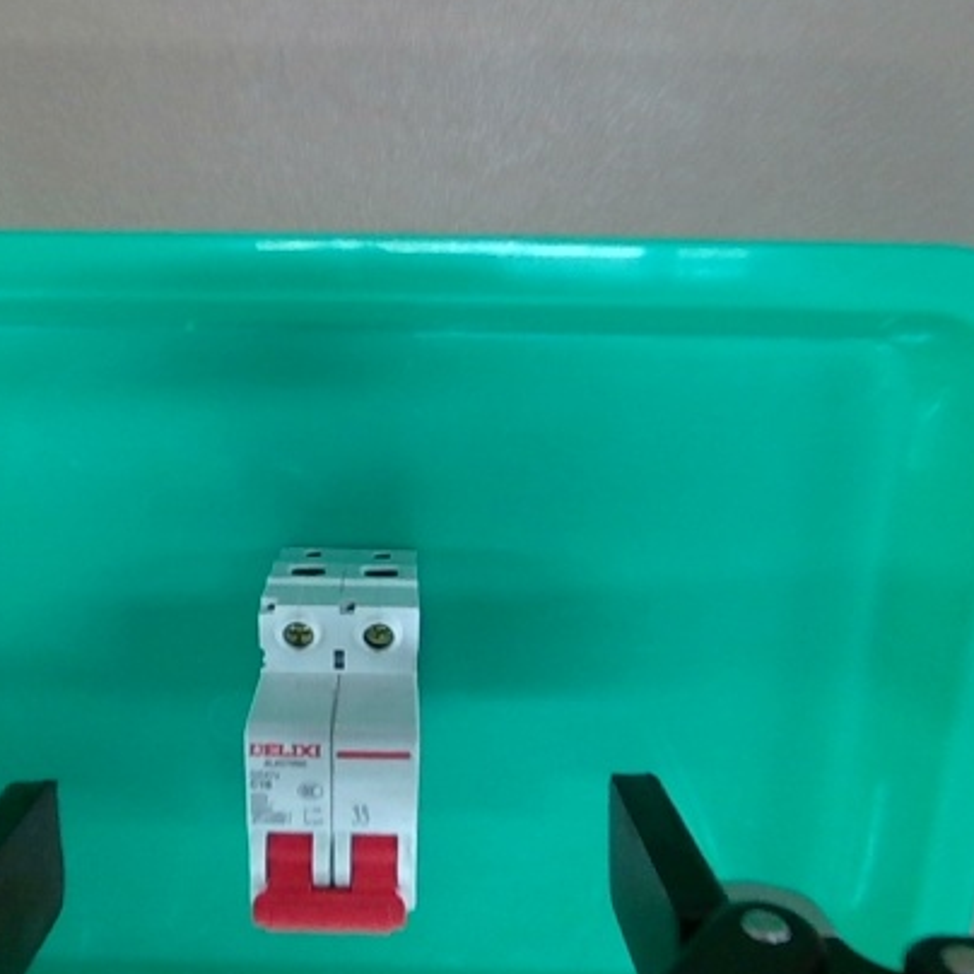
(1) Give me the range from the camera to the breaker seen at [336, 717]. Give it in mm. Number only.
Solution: 193
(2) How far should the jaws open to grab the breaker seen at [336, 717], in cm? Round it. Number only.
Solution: 3
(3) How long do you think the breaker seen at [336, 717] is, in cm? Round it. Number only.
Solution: 9
